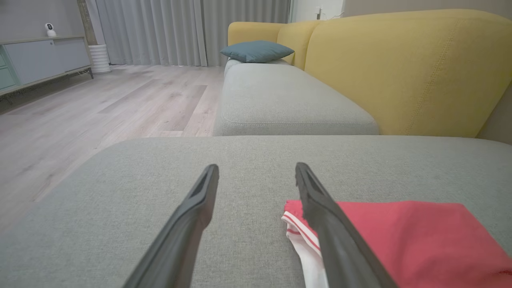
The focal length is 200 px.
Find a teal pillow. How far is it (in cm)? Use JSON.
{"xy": [257, 51], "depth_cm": 155.6}
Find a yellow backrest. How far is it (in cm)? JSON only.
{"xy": [418, 64], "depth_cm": 55.4}
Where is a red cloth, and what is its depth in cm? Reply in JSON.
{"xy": [436, 249], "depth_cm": 16.8}
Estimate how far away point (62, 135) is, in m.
1.157
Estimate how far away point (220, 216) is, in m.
0.240
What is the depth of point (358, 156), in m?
0.363
